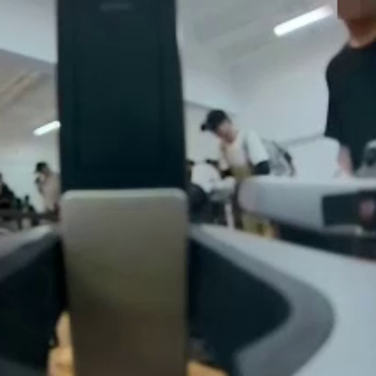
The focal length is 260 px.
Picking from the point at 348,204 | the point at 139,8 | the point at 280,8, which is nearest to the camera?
the point at 139,8

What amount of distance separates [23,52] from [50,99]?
445.5 centimetres

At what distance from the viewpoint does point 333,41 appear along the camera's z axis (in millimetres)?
3897

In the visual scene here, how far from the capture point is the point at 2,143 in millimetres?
5738

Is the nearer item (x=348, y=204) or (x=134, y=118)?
(x=134, y=118)

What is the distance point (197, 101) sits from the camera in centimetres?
338.3

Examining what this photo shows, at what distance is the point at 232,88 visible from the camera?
4.751 meters

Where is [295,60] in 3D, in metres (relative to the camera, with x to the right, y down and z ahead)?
(1.974, -2.065, 4.236)

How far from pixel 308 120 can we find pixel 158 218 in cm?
477.5

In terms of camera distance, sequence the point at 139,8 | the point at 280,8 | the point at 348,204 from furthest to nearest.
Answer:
the point at 280,8 > the point at 348,204 > the point at 139,8

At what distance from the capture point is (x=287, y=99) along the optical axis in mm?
4397

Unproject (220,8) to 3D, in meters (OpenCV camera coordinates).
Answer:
(0.585, -2.493, 3.239)

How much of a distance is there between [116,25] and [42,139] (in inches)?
304.70

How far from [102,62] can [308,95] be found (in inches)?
191.19

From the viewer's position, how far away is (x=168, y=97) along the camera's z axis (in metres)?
0.083

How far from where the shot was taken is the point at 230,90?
4.631 metres

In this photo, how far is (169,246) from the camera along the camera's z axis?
0.094 metres

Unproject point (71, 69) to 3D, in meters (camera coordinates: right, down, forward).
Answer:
(-0.036, -0.036, 0.072)

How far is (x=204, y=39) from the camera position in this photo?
12.853 feet

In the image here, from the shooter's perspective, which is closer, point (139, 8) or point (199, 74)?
point (139, 8)

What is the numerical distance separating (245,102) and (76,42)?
16.392 feet

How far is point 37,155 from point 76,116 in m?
7.627

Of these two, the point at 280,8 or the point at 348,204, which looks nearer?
the point at 348,204
